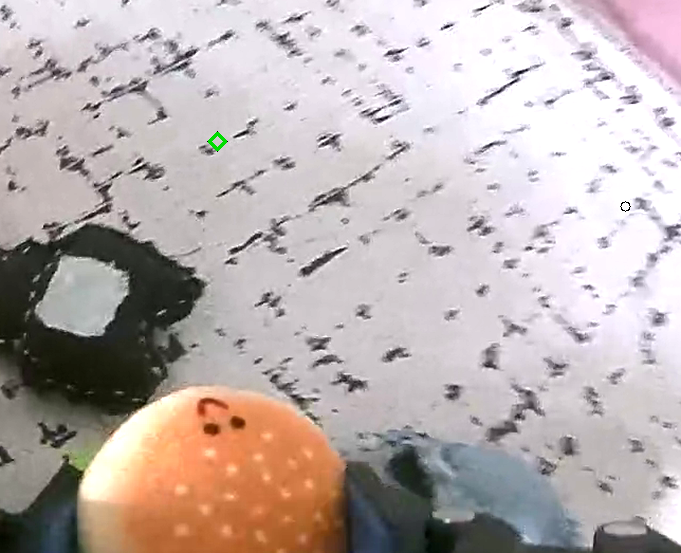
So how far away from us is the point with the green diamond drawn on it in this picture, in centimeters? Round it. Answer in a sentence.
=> It's 28 cm away.
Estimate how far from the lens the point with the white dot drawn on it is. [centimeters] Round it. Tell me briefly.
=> Roughly 33 cm from the viewpoint.
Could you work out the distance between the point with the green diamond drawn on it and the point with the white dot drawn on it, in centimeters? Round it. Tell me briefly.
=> roughly 18 cm
